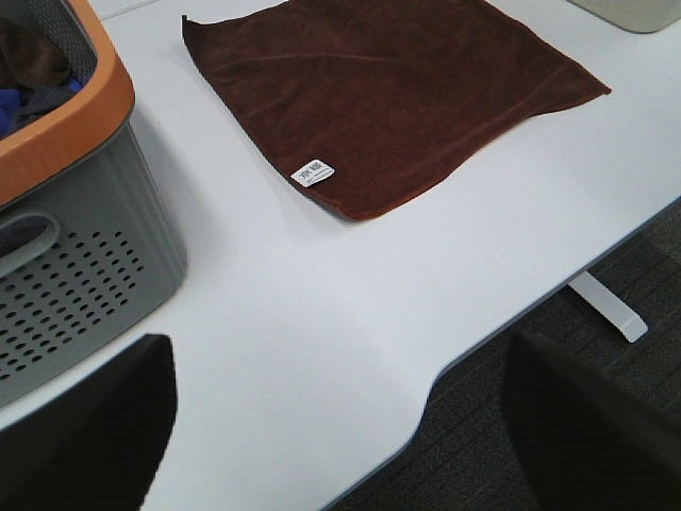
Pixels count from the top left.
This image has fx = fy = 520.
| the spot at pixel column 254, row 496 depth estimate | 12.8 in. |
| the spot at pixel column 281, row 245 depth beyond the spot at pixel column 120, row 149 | 5.6 in. |
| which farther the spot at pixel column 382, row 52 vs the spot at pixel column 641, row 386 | The spot at pixel column 641, row 386. |
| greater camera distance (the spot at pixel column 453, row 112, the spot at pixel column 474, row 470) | The spot at pixel column 474, row 470. |
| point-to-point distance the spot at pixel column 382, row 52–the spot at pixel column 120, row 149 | 14.4 in. |
